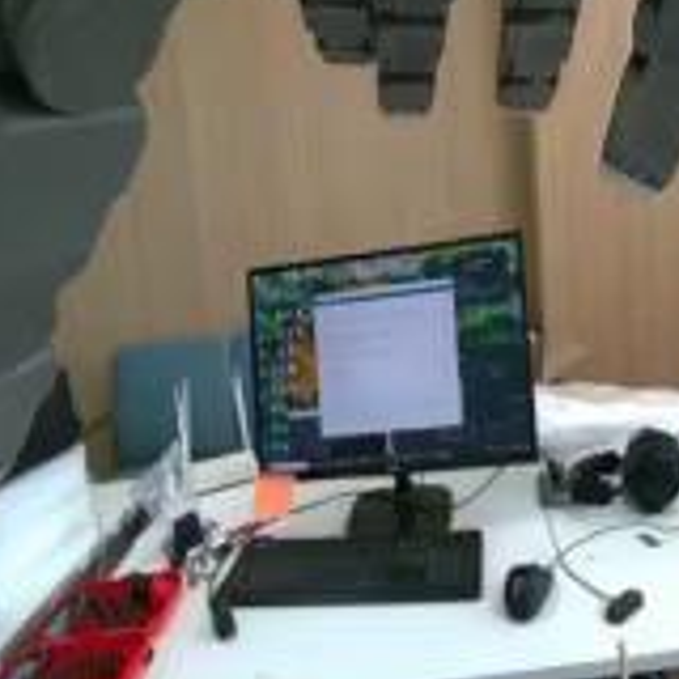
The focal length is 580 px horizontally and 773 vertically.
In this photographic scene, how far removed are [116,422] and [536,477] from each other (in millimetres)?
1985

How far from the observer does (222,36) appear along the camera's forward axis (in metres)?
2.716

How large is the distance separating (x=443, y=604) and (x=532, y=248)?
1971mm

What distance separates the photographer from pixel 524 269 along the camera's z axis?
3.433ft

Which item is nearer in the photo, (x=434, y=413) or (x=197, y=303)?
(x=434, y=413)

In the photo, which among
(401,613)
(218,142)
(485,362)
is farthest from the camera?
(218,142)

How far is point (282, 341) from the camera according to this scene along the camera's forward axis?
3.826ft

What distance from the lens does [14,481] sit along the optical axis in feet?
3.940

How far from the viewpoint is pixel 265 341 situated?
1.175 metres

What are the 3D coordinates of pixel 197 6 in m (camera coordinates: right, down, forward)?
(-0.657, -1.166, 2.717)

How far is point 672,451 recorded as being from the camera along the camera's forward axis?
0.976 meters

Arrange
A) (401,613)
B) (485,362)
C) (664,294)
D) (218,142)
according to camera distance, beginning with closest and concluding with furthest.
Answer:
(401,613) < (485,362) < (664,294) < (218,142)

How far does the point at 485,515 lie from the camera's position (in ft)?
3.589

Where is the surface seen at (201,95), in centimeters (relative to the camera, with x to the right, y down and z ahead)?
(-64.0, -86.1, 275.3)

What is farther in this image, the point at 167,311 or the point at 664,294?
the point at 167,311

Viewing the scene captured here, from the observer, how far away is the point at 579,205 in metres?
2.426

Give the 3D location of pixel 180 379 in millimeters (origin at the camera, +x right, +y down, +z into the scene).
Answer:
(-688, 130, 2624)

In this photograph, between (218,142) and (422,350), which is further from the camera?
(218,142)

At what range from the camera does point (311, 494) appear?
4.256 feet

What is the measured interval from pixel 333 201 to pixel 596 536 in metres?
1.981

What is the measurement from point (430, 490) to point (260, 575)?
0.364 metres

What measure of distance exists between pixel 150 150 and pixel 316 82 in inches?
32.14

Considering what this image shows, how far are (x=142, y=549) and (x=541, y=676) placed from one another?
79.8 centimetres
